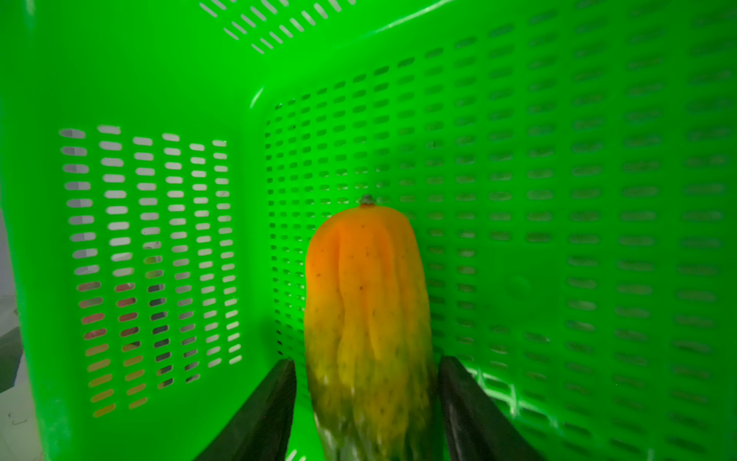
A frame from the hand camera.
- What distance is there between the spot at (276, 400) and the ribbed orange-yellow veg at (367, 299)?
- Approx. 3.9 centimeters
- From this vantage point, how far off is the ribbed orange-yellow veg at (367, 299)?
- Approx. 8.3 centimeters
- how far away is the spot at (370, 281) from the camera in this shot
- Approx. 8.4 centimeters
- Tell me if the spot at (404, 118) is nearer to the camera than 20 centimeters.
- Yes
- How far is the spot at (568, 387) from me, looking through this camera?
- Approx. 8.7 centimeters
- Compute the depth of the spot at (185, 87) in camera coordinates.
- Approx. 13.8 centimeters
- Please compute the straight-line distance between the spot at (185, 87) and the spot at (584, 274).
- Approx. 19.4 centimeters
